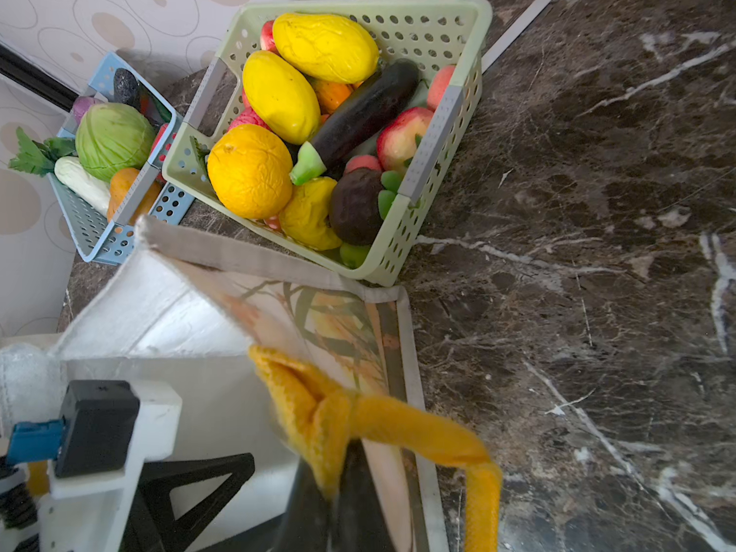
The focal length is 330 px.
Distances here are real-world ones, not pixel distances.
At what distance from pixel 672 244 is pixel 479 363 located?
14.6cm

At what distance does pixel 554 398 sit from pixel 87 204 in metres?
0.644

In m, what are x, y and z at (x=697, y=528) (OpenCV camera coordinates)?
(0.185, 0.134, 0.208)

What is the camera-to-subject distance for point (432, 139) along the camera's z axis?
230 mm

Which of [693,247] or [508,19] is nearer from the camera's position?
[693,247]

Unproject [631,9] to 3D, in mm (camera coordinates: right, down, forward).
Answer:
(210, -201, 282)

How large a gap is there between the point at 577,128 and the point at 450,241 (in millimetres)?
127

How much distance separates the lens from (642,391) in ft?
0.753

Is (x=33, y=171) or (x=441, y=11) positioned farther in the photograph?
(x=33, y=171)

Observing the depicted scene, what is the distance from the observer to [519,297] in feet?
0.875

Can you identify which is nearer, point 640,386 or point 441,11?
point 640,386

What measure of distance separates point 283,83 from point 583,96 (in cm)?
25.1

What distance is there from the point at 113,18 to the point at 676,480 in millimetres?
774

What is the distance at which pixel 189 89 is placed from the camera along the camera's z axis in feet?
1.688

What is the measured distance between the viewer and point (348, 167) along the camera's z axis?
0.306 metres

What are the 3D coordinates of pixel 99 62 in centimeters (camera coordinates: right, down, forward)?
(-46.8, -34.7, 51.9)

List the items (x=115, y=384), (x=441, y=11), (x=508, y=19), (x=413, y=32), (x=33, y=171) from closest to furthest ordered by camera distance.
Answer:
1. (x=115, y=384)
2. (x=441, y=11)
3. (x=413, y=32)
4. (x=508, y=19)
5. (x=33, y=171)

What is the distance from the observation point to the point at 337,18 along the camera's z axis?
11.29 inches

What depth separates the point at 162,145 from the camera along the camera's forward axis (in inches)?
14.21

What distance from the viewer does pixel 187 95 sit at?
0.514m

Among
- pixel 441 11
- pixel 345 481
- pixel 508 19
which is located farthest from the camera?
pixel 508 19

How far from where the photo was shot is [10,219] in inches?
20.07

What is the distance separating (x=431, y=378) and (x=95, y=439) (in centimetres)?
22.3
